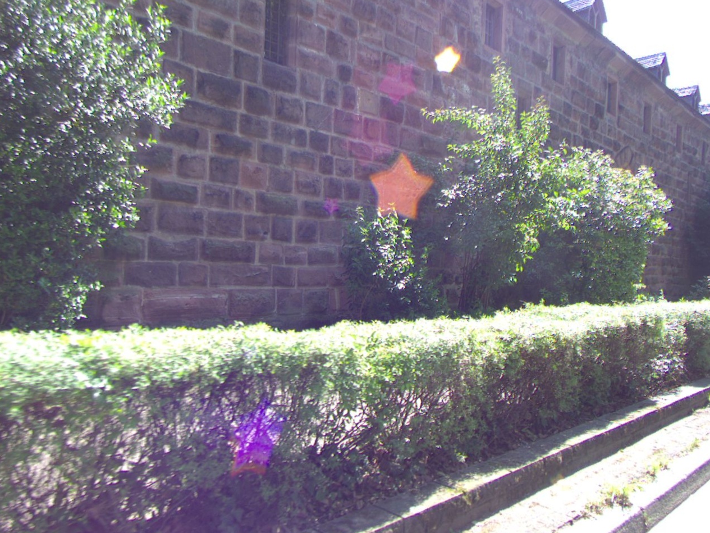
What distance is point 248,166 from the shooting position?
8.85m

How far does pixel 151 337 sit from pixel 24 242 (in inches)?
122

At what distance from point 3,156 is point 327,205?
606cm

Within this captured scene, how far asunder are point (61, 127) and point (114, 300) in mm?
2430

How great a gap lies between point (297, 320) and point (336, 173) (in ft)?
8.91

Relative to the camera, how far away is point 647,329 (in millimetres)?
6014

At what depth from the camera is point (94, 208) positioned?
18.4 ft

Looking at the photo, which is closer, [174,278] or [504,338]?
[504,338]

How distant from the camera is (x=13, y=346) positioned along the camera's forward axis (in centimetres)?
515

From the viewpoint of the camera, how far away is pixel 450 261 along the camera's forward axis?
13.2 metres

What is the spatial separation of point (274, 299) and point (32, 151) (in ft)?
16.3

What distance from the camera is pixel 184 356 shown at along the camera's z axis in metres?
7.53

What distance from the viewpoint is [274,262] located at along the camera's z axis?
9317 mm

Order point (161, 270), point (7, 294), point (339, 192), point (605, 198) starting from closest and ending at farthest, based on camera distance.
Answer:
point (7, 294) → point (161, 270) → point (339, 192) → point (605, 198)

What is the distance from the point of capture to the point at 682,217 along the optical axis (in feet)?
87.6

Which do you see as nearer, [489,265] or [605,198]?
[489,265]

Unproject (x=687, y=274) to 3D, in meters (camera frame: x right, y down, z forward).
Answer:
(15.00, 0.38, 27.44)

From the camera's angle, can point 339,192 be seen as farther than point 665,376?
Yes

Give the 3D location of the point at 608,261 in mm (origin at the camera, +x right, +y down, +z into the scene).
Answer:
(6221, -110, 14734)

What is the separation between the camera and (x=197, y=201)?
8.17 m

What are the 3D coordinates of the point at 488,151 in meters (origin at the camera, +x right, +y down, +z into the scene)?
(2.39, -2.03, 10.61)

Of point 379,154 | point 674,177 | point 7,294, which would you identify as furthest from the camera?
point 674,177

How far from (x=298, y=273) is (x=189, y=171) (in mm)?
2674
